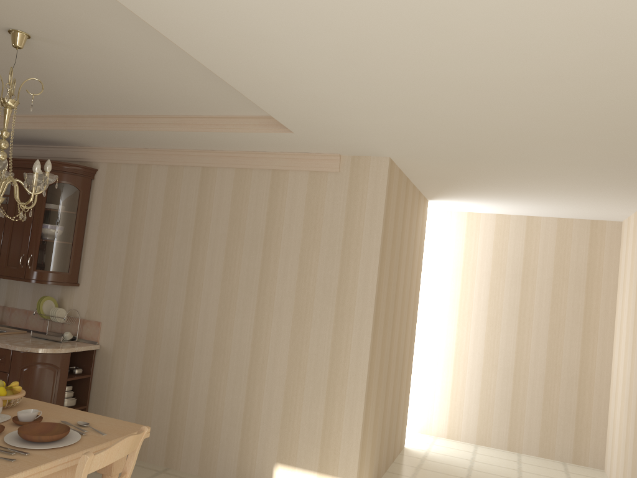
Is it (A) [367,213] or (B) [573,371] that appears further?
(B) [573,371]

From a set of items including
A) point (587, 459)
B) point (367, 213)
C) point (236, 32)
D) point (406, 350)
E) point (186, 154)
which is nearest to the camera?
point (236, 32)

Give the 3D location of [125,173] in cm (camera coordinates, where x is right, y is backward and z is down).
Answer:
(-164, -470, -55)

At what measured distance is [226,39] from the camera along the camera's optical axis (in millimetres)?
2216

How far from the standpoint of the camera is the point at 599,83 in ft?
7.34

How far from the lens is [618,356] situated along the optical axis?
5.25 metres

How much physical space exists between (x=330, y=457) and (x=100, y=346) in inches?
84.2

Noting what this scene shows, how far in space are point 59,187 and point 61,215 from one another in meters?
0.23

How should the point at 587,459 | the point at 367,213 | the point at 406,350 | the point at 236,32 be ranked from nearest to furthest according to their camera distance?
the point at 236,32
the point at 367,213
the point at 406,350
the point at 587,459

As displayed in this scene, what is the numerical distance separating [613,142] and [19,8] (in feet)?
9.84

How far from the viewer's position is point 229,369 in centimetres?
418

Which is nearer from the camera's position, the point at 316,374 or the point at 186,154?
the point at 316,374

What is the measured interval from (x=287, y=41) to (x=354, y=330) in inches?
89.0

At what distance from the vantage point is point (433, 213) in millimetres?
6302

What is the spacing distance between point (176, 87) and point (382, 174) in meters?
1.53

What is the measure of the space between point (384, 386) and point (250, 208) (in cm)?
176

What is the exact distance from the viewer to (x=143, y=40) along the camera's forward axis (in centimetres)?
257

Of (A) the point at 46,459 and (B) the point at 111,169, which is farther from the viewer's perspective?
(B) the point at 111,169

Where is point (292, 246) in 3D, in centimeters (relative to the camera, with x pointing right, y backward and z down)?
(-20, -411, 6)

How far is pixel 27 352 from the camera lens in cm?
413

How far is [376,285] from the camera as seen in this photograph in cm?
387

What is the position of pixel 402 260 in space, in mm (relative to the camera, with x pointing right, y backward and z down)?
(715, -4680, 182)

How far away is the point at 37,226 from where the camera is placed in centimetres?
457
